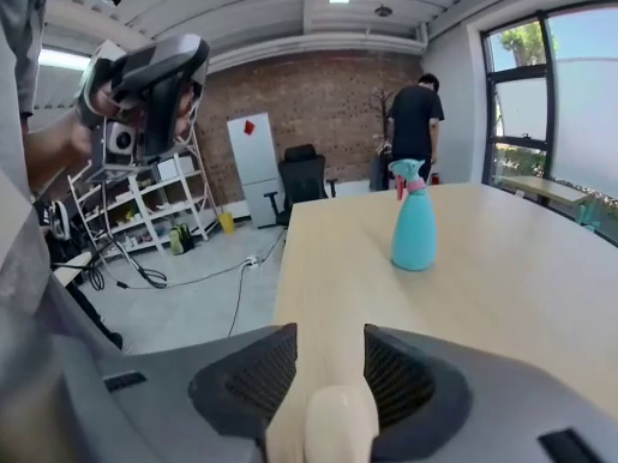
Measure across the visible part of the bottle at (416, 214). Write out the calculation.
Actual span ≈ 5.7 cm
Edges: (398, 215), (433, 214)
Apparent span = √((433 - 398)² + (215 - 214)²) = 35 px
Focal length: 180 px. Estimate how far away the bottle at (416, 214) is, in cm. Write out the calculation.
Depth = focal length · actual span / apparent span = 180 · 5.7 / 35 = 29.3 cm
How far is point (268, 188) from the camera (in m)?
2.329
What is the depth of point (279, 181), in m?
2.312
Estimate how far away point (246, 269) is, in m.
1.695
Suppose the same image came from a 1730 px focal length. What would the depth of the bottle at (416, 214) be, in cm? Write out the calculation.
Depth = focal length · actual span / apparent span = 1730 · 5.7 / 35 = 281.7 cm
